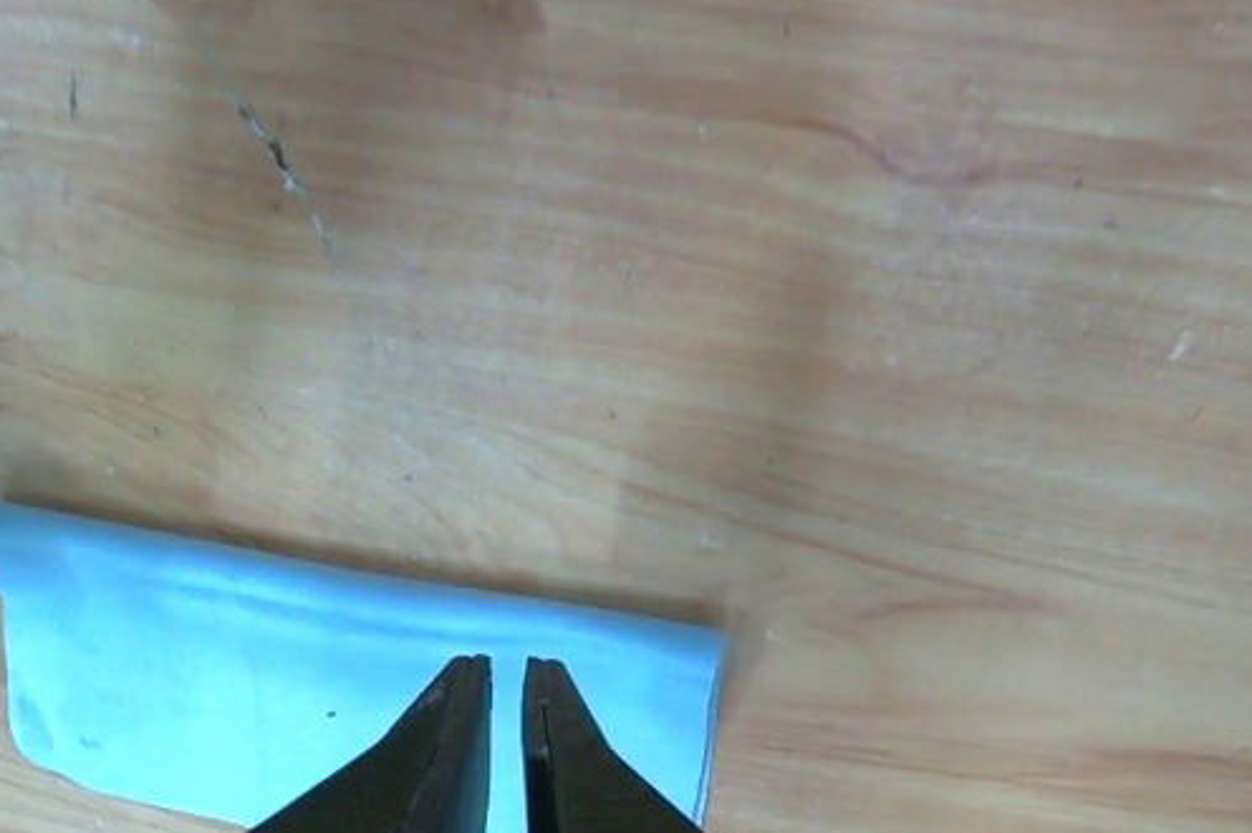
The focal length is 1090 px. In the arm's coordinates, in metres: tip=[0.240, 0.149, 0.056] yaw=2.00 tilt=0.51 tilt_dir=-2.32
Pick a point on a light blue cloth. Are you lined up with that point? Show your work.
Light blue cloth: at (220, 662)
Where the gripper would land: (562, 567)
Offset right in the picture ≈ -0.066 m
Offset up in the picture ≈ -0.026 m
Picture right, in the arm's axes = (cos(yaw), sin(yaw)) = (cos(2.00), sin(2.00)) = (-0.416, 0.909)
Picture up, in the arm's axes = (-sin(yaw), cos(yaw)) = (-0.909, -0.416)
Move = offset right · picture right + offset up · picture up = -0.066 · (-0.416, 0.909) + (-0.026) · (-0.909, -0.416) = (0.051, -0.049) m
Target = tip + move = (0.240, 0.149) + (0.051, -0.049) = (0.291, 0.100) m
Length of the move = √(0.051² + (-0.049)²) = 0.071 m
Lined up (within 0.02 m)? 0.071 ≥ 0.02, so no
